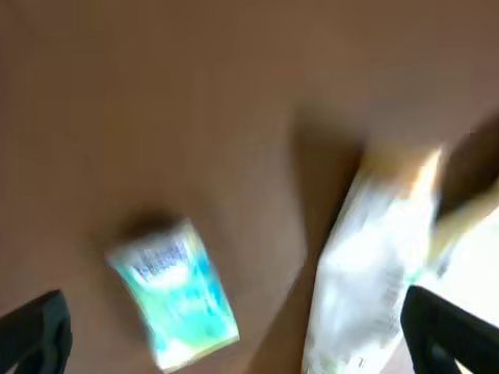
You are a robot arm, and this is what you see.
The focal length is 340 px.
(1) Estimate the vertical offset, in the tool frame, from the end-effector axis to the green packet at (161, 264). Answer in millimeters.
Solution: down: 41 millimeters
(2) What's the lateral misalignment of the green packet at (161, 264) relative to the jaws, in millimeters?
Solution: left: 39 millimeters
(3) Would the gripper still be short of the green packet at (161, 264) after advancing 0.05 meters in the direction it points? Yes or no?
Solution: yes
